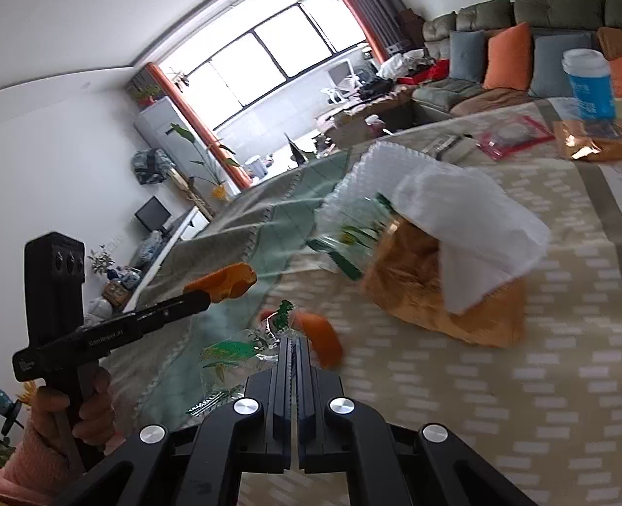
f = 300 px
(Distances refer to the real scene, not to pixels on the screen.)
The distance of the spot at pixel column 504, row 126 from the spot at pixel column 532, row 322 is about 23.2cm.
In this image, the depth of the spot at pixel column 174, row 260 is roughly 45.0cm.
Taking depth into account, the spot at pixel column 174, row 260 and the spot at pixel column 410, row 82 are 234.9cm apart.
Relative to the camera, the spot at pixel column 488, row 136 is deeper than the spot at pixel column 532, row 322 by 14.1cm.
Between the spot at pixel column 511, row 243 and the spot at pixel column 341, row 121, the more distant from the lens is the spot at pixel column 341, row 121.
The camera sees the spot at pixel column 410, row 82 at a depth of 205.1cm.
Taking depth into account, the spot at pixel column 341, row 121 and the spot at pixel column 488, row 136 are 160.2cm apart.
